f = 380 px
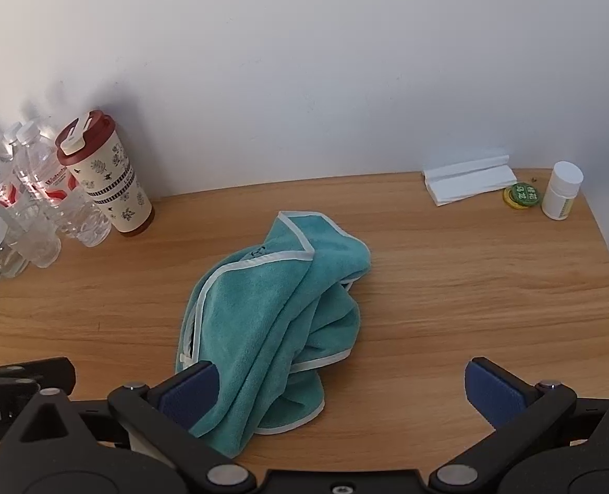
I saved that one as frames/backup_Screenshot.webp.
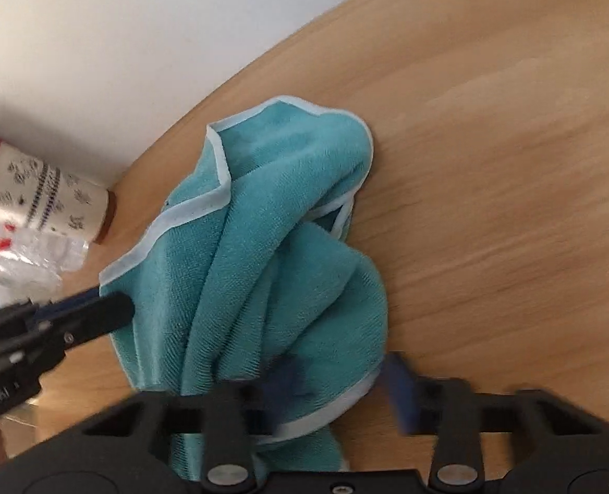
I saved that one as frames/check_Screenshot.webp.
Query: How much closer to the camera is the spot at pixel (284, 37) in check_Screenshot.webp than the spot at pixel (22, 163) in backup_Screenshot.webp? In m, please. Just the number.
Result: 0.149
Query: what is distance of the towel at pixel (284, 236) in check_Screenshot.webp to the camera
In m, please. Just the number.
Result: 0.176
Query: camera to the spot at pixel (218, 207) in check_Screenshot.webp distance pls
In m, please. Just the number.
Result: 0.173
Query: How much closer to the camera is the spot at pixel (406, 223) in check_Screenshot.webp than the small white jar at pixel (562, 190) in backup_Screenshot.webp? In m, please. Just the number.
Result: 0.196
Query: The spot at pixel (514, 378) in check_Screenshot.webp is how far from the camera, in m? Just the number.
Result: 0.146
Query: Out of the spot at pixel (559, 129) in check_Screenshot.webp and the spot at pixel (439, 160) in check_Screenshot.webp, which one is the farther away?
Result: spot at pixel (439, 160) in check_Screenshot.webp
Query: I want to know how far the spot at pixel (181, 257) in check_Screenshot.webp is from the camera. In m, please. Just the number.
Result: 0.169
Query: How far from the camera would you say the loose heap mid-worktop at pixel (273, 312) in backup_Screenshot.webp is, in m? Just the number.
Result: 0.355
